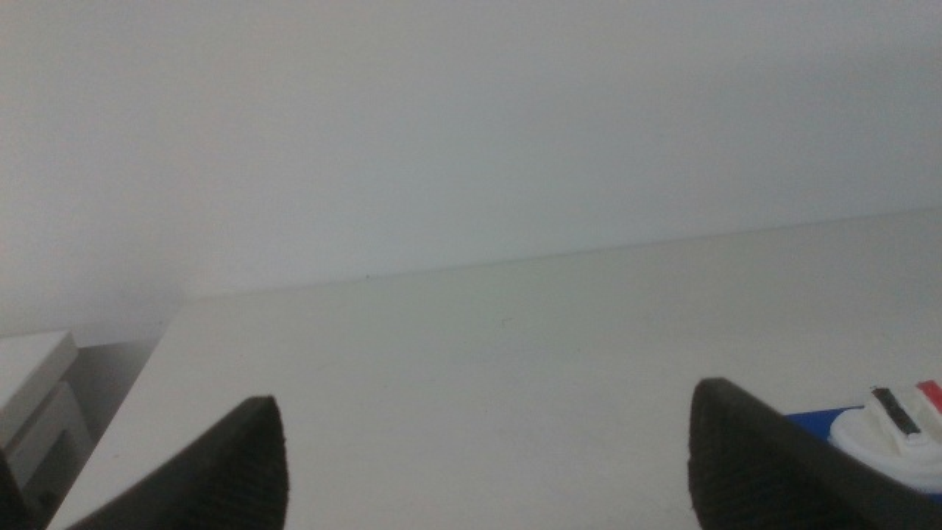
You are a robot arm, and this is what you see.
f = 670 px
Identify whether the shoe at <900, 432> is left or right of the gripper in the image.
right
